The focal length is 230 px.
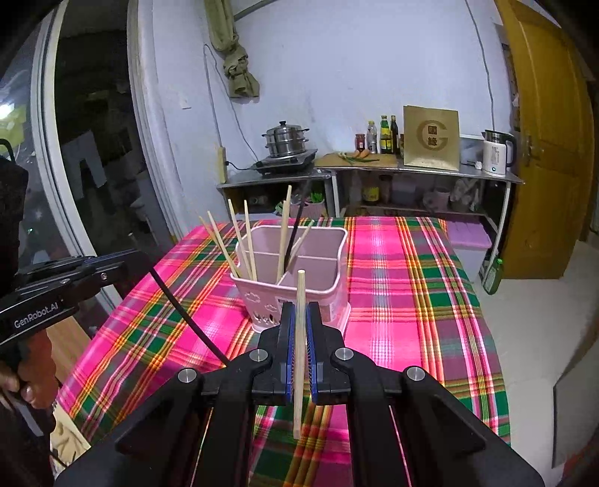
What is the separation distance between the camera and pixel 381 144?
4.344 feet

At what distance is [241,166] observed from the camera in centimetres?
158.7

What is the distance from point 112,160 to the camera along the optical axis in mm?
2075

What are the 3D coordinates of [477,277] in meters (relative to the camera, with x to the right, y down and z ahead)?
(1.205, 0.175, 1.191)

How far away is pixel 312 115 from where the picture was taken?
1.41 metres

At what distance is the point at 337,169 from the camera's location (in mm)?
1111

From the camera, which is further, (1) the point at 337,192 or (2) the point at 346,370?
(1) the point at 337,192

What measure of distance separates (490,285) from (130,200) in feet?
12.72

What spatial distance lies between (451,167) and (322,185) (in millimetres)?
716

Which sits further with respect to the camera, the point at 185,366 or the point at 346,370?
the point at 185,366

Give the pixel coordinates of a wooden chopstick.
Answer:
(300, 296)

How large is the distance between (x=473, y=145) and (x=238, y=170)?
156.6 centimetres

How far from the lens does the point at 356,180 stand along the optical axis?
1429 mm

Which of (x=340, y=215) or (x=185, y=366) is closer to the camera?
(x=185, y=366)

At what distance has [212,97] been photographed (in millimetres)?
1182

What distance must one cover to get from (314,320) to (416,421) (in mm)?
64

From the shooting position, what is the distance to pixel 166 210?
48.98 inches

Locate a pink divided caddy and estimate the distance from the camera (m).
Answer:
[258, 300], 0.308 m

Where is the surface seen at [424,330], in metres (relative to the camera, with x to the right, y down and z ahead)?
(0.189, 0.118, 0.293)
